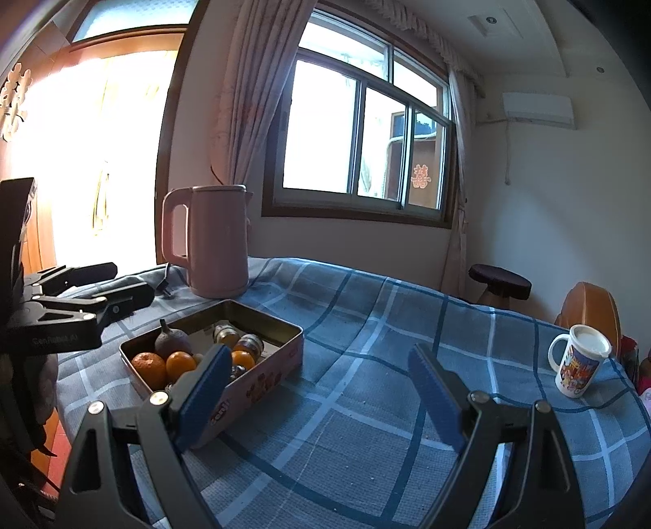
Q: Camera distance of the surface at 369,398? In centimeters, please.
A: 26.1
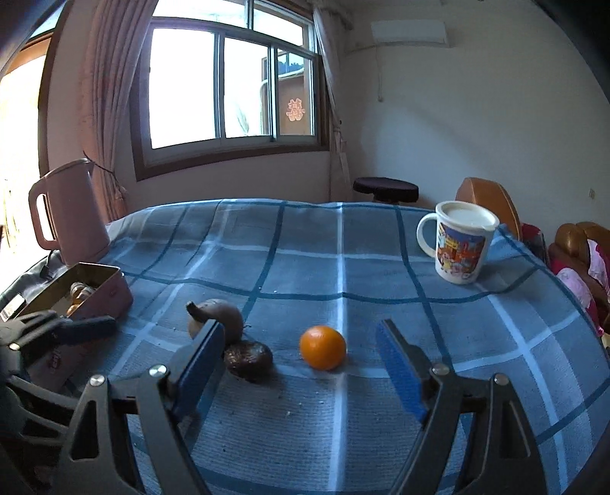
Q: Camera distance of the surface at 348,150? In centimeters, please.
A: 241.8
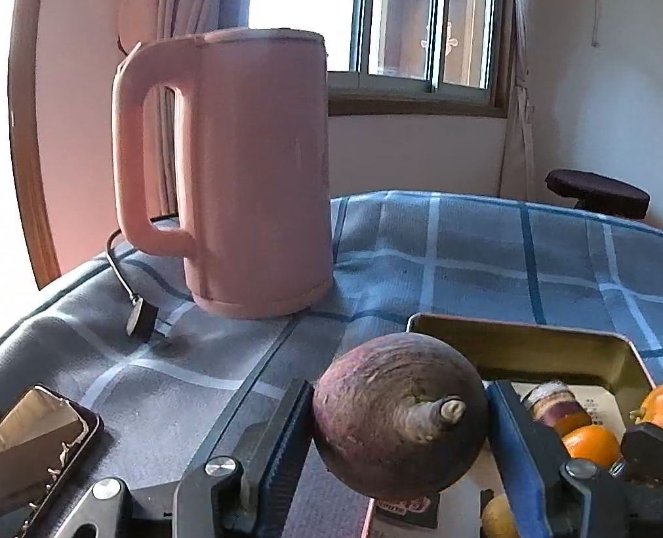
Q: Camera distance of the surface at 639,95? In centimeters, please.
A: 175.5
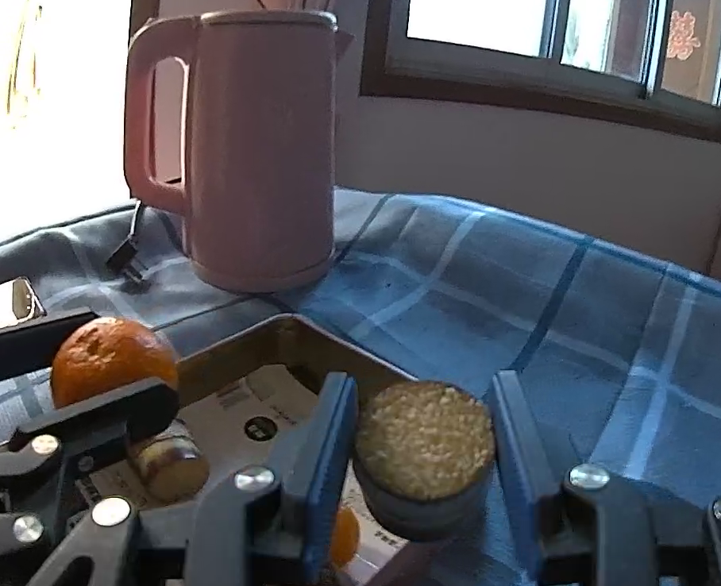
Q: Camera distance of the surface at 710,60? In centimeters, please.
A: 158.8
